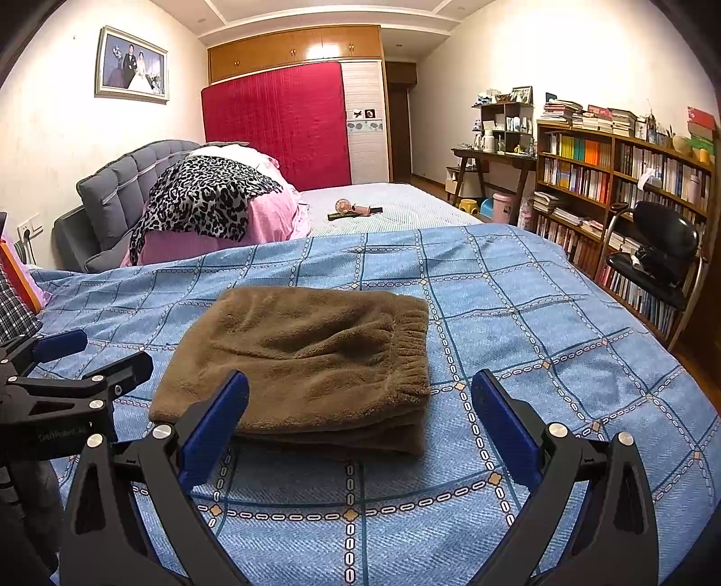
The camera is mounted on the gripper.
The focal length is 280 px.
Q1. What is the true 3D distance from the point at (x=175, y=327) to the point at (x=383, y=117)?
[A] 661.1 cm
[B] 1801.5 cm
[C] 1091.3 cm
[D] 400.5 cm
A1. D

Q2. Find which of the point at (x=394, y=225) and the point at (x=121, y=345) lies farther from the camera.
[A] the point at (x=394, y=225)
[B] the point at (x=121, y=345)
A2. A

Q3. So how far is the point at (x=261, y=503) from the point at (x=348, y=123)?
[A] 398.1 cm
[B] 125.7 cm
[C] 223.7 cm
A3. A

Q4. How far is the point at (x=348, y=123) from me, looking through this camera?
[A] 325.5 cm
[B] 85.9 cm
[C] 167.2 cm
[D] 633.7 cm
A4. A

